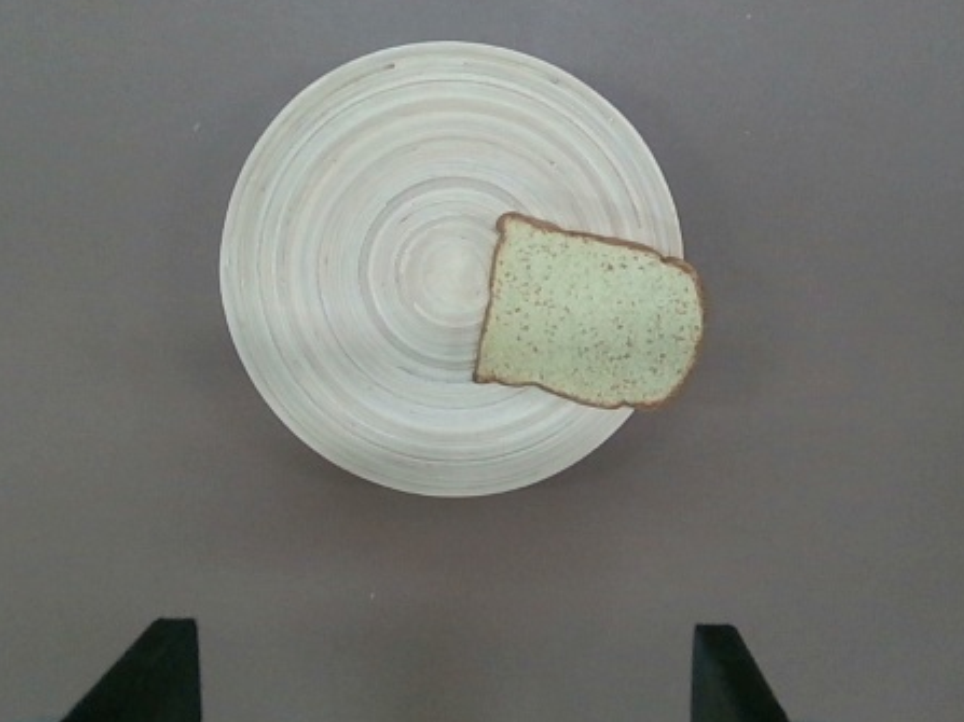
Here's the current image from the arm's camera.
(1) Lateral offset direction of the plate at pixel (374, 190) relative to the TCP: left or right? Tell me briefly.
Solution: Compared with the jaws, the plate at pixel (374, 190) is off to the left.
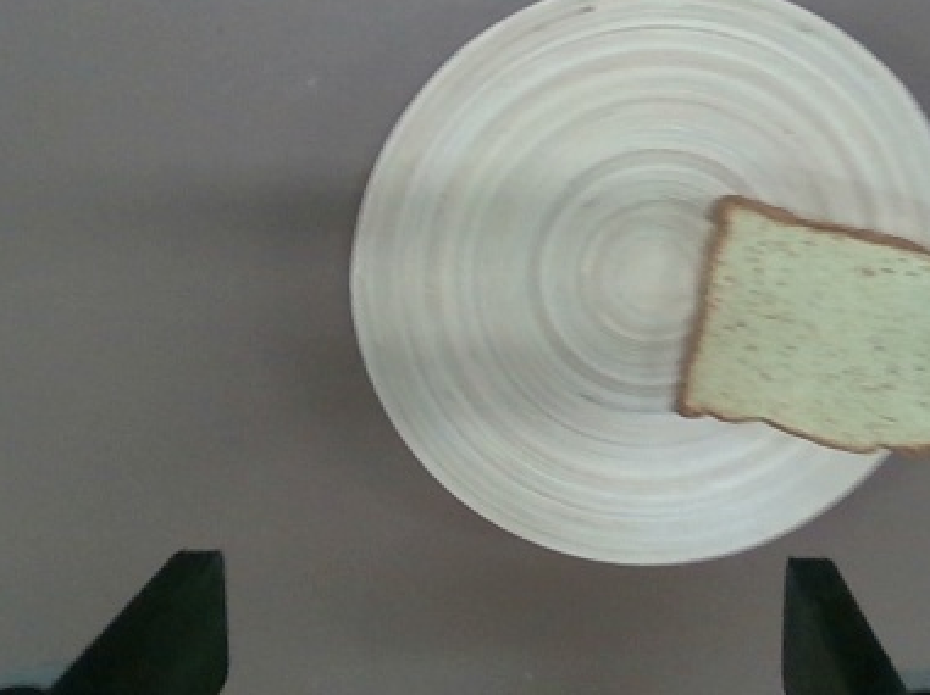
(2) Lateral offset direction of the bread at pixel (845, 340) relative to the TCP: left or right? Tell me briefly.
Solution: Compared with the jaws, the bread at pixel (845, 340) is off to the right.
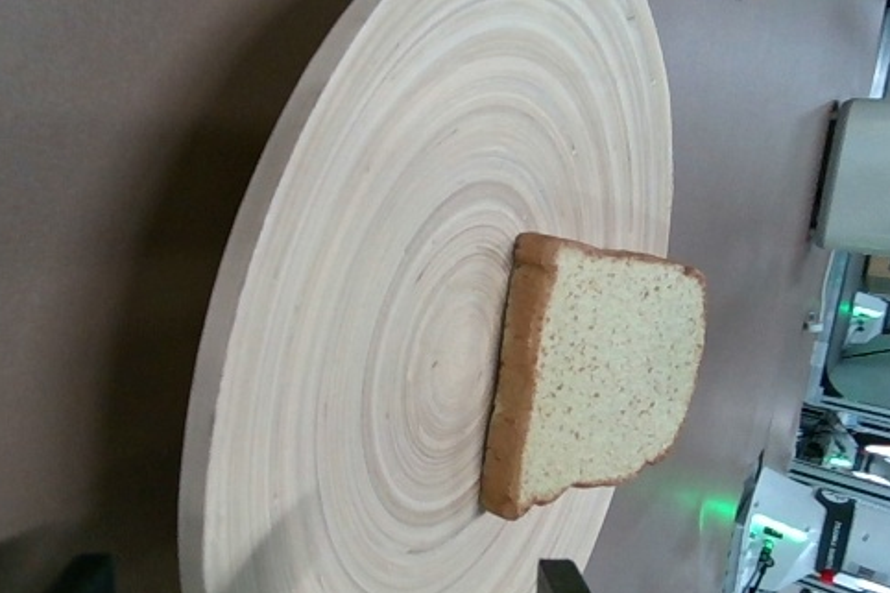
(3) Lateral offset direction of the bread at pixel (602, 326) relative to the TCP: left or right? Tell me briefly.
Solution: Compared with the jaws, the bread at pixel (602, 326) is off to the right.
